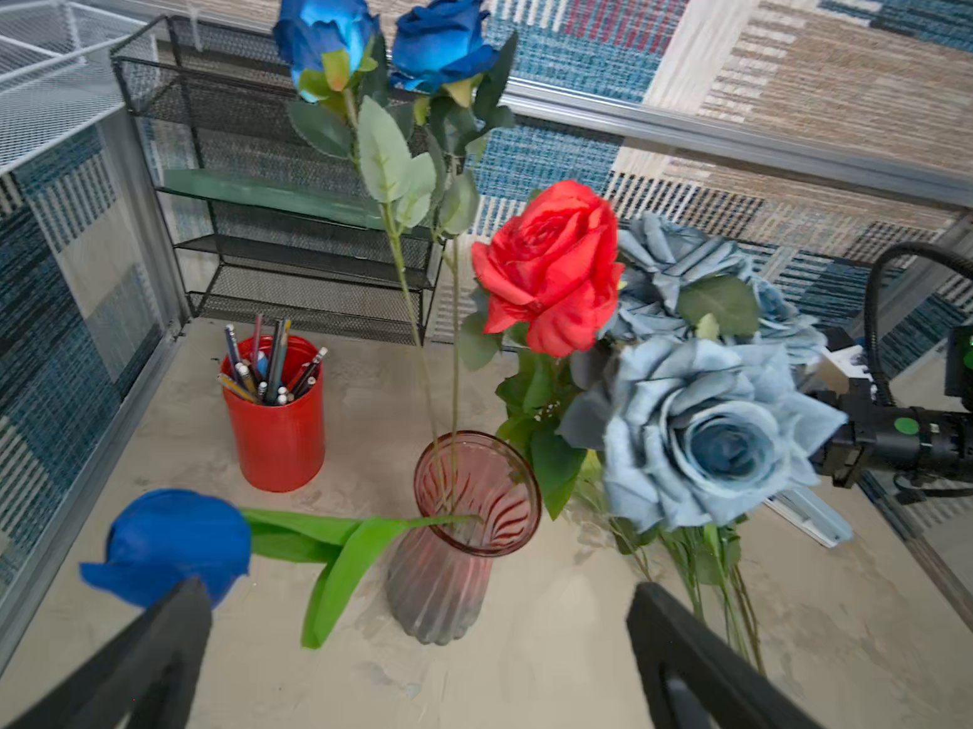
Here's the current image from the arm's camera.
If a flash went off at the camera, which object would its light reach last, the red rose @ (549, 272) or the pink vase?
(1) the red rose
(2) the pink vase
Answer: 2
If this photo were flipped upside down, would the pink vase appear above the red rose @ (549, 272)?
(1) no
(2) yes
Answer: 2
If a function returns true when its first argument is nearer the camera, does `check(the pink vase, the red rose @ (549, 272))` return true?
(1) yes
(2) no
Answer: 2
